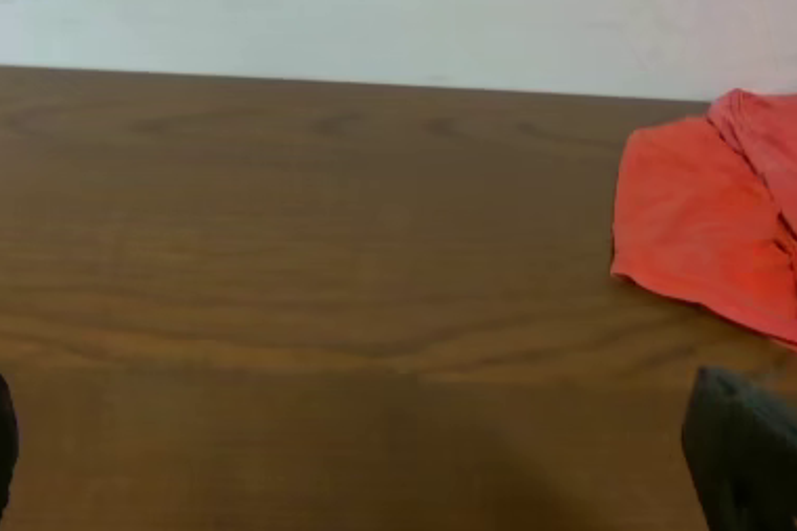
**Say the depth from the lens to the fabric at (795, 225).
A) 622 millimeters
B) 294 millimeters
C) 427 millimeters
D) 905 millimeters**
C

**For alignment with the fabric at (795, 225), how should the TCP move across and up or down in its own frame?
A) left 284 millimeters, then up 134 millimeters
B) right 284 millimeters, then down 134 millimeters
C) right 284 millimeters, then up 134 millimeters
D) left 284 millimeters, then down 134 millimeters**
B

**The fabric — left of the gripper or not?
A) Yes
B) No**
B

